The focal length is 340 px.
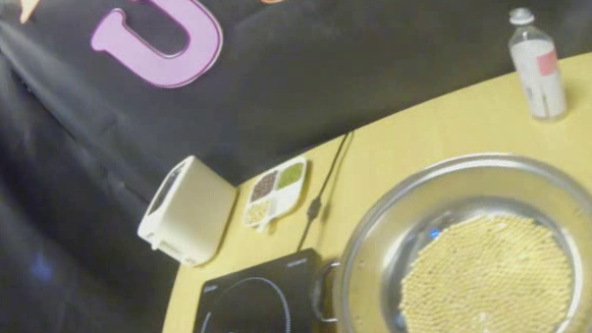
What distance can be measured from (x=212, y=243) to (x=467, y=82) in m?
0.64

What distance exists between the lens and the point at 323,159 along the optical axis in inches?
26.58

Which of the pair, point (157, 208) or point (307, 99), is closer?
point (307, 99)

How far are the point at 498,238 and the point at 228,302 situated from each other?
400 mm

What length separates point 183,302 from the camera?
660 millimetres

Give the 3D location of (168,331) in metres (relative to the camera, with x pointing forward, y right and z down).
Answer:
(0.632, -0.330, 0.396)

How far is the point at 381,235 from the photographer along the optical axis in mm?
353

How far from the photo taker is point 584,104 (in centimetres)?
34.3

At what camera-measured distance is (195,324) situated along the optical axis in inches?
19.08

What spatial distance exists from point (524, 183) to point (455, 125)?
24.9 centimetres

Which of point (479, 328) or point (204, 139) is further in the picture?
point (204, 139)

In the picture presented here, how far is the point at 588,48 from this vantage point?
0.40 metres

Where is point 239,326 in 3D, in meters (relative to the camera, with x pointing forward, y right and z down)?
(0.408, -0.095, 0.244)

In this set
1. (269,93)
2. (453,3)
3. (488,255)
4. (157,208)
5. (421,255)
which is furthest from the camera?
(157,208)

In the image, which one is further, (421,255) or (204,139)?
(204,139)

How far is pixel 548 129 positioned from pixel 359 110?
0.37m

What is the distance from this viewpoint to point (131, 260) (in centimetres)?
83.9

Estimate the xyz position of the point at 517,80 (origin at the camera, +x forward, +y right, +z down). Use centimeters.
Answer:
(47.6, 37.7, -19.8)

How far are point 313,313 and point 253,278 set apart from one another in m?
0.14

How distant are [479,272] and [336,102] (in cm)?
45.9

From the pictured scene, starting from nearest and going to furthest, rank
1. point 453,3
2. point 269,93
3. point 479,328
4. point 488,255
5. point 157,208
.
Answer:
1. point 479,328
2. point 488,255
3. point 453,3
4. point 269,93
5. point 157,208

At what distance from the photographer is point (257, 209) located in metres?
0.68

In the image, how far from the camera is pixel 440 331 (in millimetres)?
264
